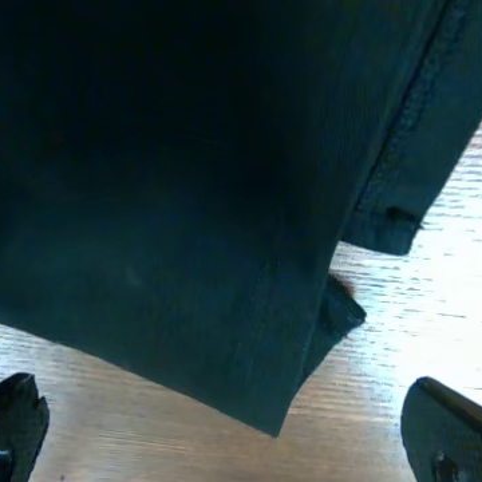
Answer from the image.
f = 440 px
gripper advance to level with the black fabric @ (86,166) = 47 mm.
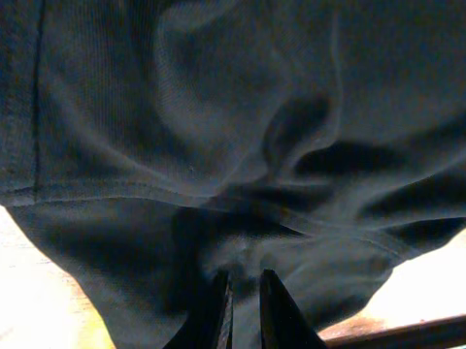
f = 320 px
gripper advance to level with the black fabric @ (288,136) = 51 mm.
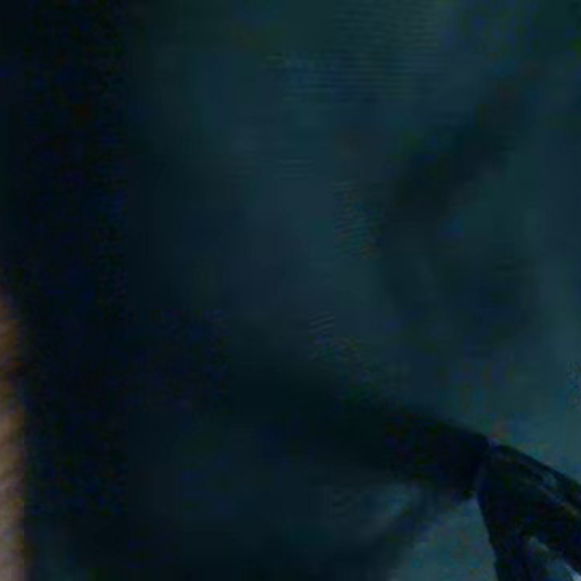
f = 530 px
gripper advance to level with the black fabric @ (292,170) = 53 mm.
